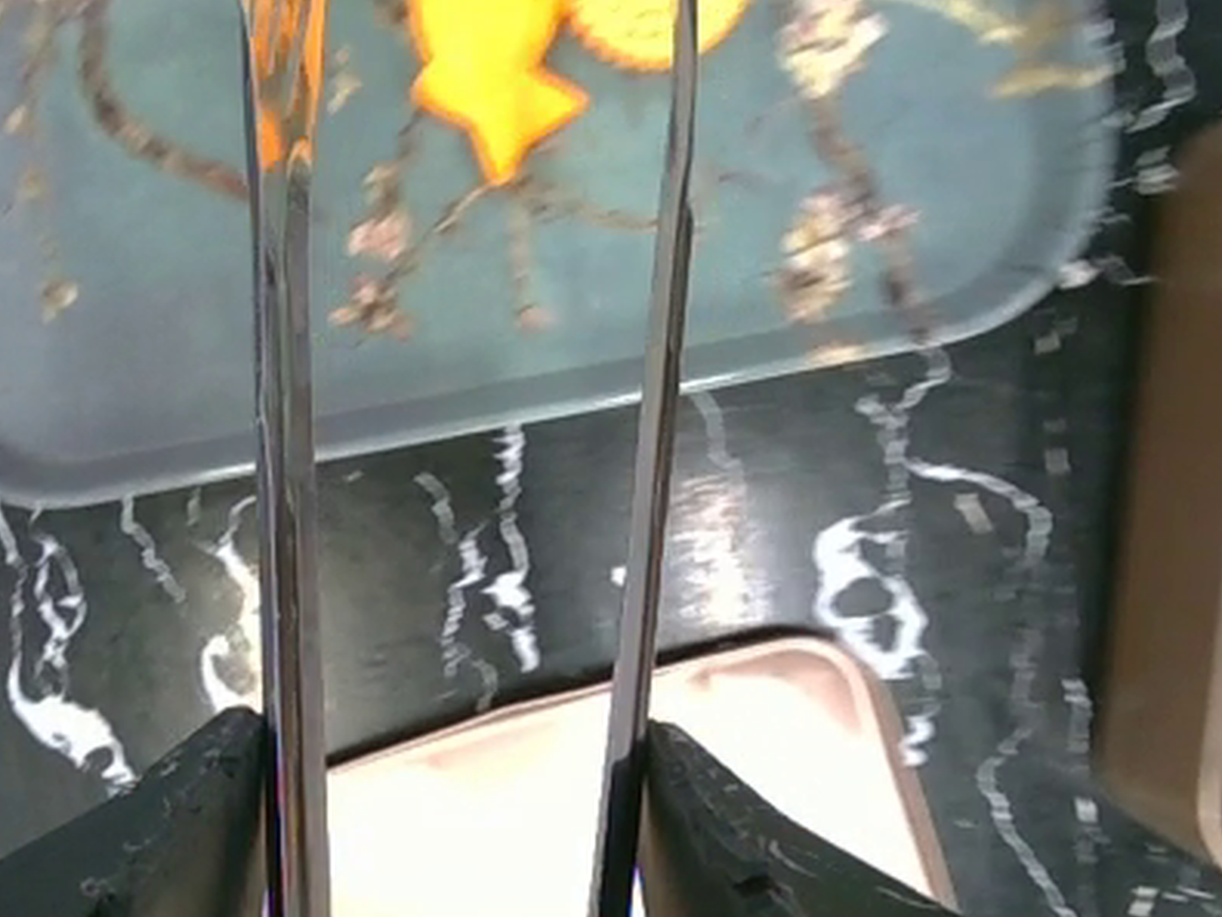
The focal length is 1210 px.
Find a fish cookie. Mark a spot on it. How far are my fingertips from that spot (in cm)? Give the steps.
Where the fingertips would meet: at (461, 748), depth: about 14.9 cm
Fish cookie: at (492, 41), depth: about 28.3 cm
Ahead = object depth - fingertip depth = 28.3 - 14.9 = 13.4 cm
Right of the fingertips: about 0.6 cm
Down from the fingertips: about -14.9 cm
Total distance = sqrt(ahead^2 + right^2 + down^2) = sqrt(13.4^2 + 0.6^2 + (-14.9)^2) = 20.0 cm
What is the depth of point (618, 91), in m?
0.298
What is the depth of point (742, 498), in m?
0.313
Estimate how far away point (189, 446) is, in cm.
31.3
